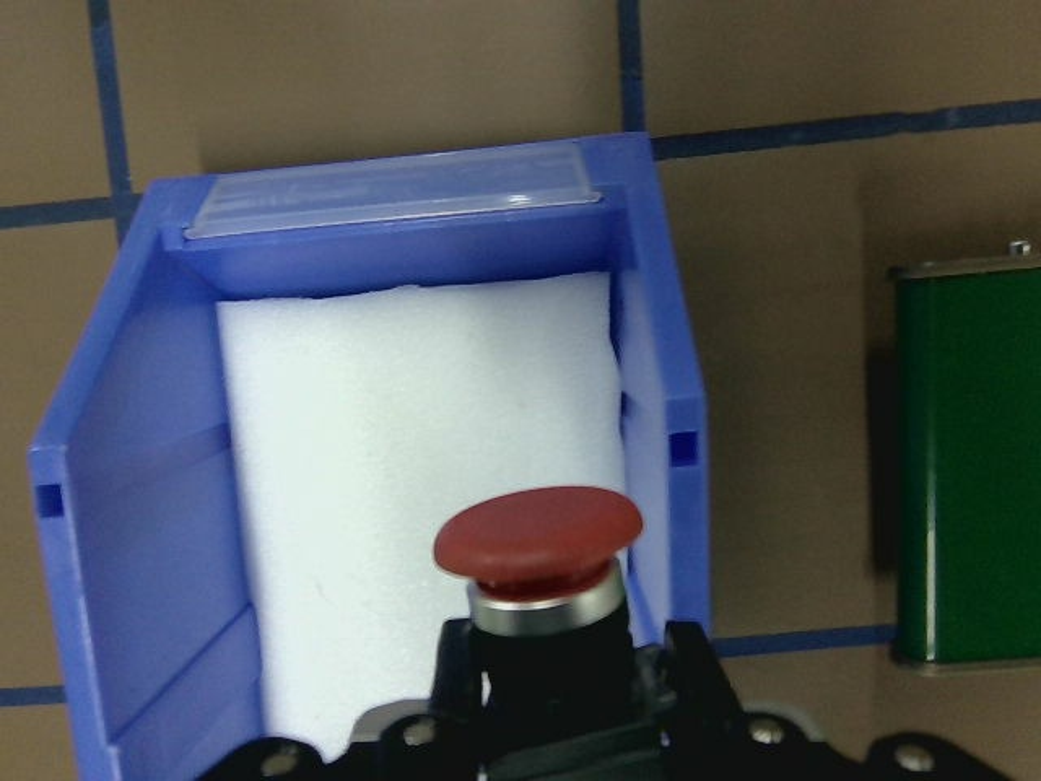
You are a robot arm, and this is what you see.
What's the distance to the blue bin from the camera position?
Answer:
That's 10.3 in.
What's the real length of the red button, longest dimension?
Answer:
My estimate is 1.7 in.
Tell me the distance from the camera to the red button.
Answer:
Close to 5.6 in.
